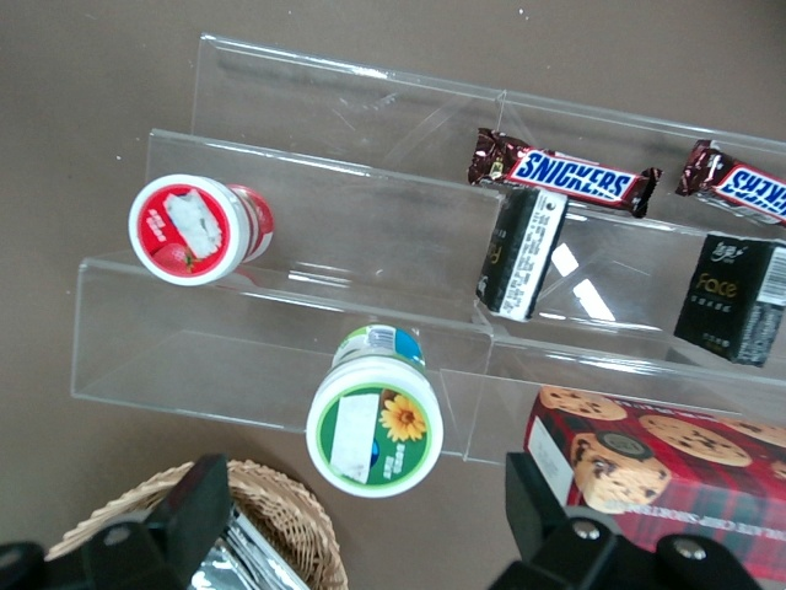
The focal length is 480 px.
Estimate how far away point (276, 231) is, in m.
0.40
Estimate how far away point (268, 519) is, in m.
0.43
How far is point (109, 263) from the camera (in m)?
0.26
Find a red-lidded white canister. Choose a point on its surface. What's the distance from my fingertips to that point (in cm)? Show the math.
Where the fingertips would meet: at (369, 458), depth ≈ 15.5 cm
Red-lidded white canister: at (194, 226), depth ≈ 22.9 cm
Forward = object depth - fingertip depth = 22.9 - 15.5 = 7.4 cm
Right of the fingertips ≈ -8.9 cm
Down from the fingertips ≈ -8.7 cm
Distance = √(forward² + right² + down²) = √(7.4² + (-8.9)² + (-8.7)²) = 14.5 cm
